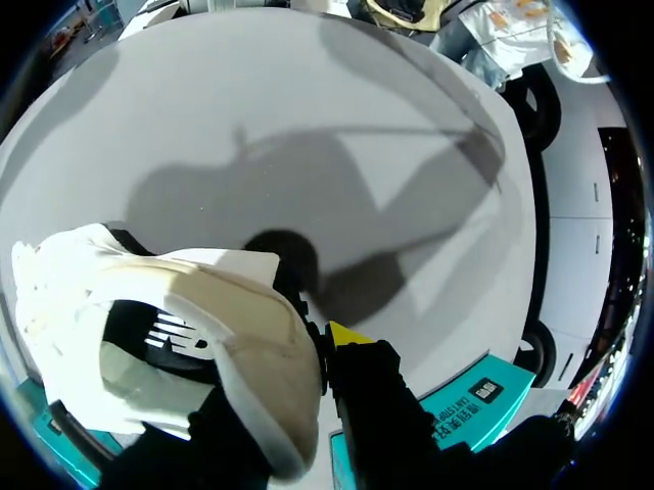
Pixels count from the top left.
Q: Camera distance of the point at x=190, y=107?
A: 151 millimeters
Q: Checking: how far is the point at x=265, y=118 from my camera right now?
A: 174 millimeters
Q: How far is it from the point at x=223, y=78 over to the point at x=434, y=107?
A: 279 millimeters
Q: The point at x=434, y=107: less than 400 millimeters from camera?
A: yes
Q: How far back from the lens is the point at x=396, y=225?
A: 219 millimeters
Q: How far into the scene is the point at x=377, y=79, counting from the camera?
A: 207 millimeters
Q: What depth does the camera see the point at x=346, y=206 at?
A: 201 millimeters
